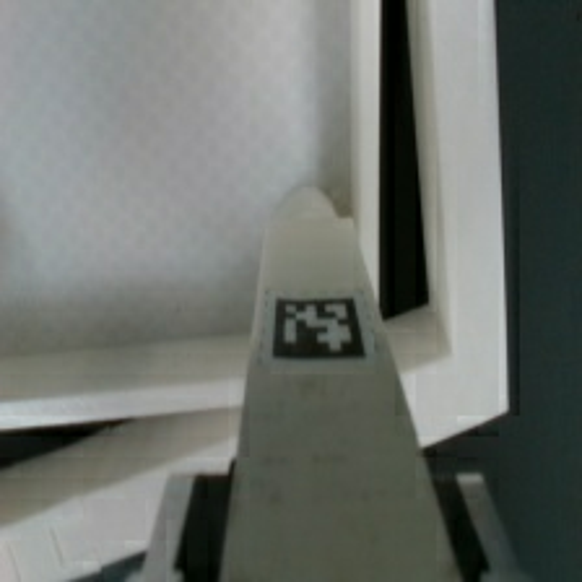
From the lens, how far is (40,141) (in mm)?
166

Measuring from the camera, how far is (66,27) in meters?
0.16

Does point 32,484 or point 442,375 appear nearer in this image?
point 442,375

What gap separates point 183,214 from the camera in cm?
17.2

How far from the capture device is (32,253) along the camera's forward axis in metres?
0.17

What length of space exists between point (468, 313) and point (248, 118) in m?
0.10

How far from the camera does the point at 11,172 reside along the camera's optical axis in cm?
16.9

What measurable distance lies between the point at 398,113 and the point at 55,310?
151mm

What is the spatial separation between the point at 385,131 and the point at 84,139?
4.79 inches

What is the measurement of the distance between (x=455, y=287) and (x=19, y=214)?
177mm

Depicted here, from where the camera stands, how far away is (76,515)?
17.2 cm

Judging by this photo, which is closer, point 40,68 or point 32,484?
point 40,68

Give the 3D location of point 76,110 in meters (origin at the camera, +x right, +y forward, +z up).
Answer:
(-0.087, 0.164, 0.039)

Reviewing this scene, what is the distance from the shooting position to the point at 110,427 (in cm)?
18.8

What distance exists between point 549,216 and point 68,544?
21.9cm

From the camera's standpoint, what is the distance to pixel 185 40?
0.16m

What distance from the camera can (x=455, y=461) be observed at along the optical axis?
19.9 centimetres

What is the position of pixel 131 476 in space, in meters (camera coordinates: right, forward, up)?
(-0.067, 0.168, -0.044)

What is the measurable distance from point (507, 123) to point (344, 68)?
0.07 meters

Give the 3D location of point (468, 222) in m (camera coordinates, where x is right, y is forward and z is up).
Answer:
(0.062, 0.148, 0.013)

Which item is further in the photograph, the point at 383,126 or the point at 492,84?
the point at 383,126

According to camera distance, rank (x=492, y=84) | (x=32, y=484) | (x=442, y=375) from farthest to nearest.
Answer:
(x=32, y=484) > (x=442, y=375) > (x=492, y=84)

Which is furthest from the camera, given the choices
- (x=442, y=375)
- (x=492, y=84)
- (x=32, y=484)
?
(x=32, y=484)
